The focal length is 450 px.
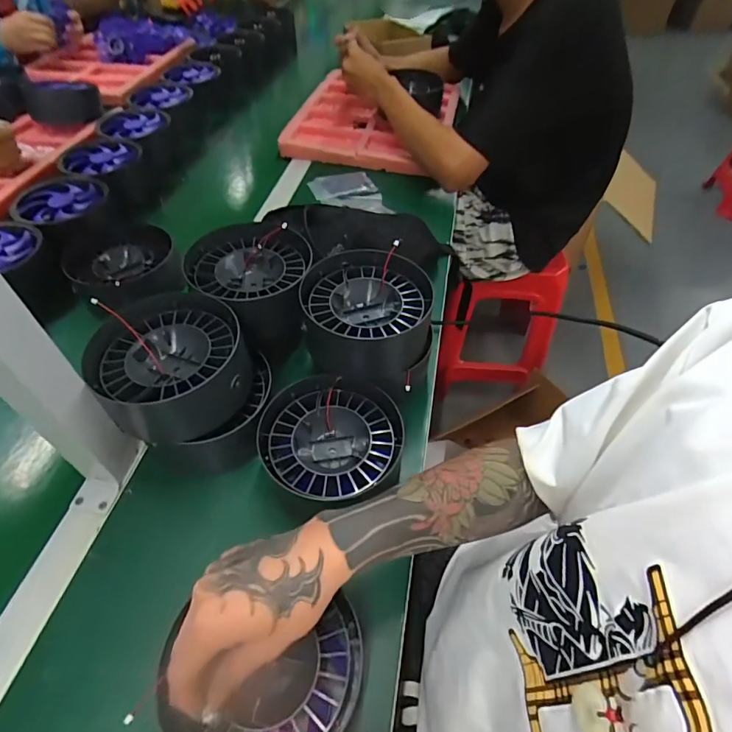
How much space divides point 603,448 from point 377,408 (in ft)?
0.72

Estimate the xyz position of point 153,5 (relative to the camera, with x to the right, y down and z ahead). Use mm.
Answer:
(-926, -1571, 1955)

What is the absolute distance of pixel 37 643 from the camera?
0.36m

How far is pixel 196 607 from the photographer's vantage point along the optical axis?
0.27m

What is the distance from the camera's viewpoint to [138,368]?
0.43 metres

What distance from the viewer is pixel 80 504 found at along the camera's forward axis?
444 mm

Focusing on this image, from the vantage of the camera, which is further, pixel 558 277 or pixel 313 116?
pixel 558 277

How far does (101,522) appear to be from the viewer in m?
0.43

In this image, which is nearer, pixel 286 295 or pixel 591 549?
pixel 591 549

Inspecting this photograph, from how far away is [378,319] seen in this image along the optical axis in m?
0.49

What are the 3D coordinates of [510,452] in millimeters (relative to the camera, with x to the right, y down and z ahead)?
(123, 74, 382)

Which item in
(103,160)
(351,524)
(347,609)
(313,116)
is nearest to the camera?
(351,524)

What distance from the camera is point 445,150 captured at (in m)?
0.77

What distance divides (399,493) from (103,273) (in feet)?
1.80

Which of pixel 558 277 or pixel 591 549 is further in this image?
pixel 558 277

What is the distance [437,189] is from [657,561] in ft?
2.66

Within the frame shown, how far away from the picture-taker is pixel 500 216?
104.6 centimetres

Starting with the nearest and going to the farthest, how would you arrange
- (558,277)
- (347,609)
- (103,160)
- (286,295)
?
(347,609), (286,295), (103,160), (558,277)

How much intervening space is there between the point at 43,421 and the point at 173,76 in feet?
3.70

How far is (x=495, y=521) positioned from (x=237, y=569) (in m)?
0.21

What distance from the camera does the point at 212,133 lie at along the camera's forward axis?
110.4cm

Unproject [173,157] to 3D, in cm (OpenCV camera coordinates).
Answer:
(-39.7, -42.9, 92.5)

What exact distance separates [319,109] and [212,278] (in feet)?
2.47
